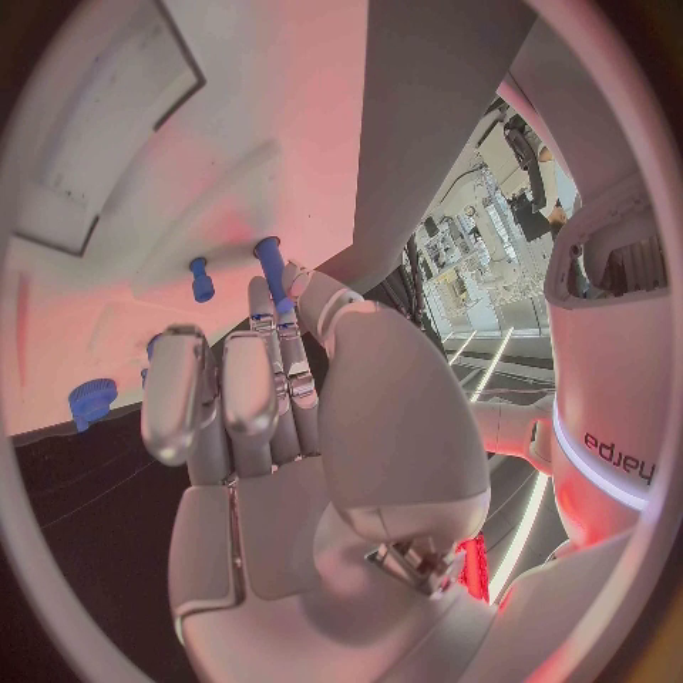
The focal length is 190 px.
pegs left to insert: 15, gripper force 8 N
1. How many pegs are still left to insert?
There are 15 pegs left to insert.
2. How much farther off is the spot at (339, 204) than the spot at (234, 187)?
around 7.1 cm
3. Quick one: depth of the spot at (376, 259)?
around 37.0 cm
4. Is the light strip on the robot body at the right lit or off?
The light strip is lit.
5. Which is farther from the spot the photo was taken from, the blue peg at (266, 266) or the spot at (367, 225)?
the spot at (367, 225)
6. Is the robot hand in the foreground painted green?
No, it's light grey.
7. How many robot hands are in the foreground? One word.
One
